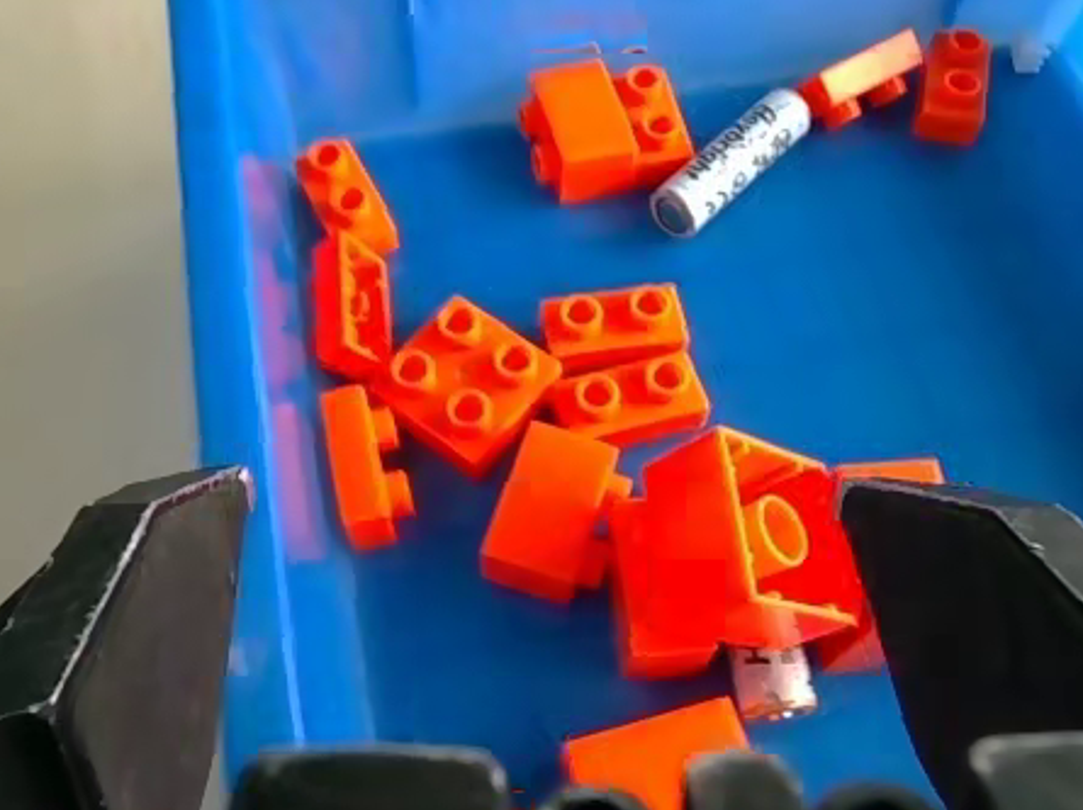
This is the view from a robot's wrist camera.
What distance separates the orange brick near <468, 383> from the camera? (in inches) 7.8
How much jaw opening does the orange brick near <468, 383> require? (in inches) 1.2
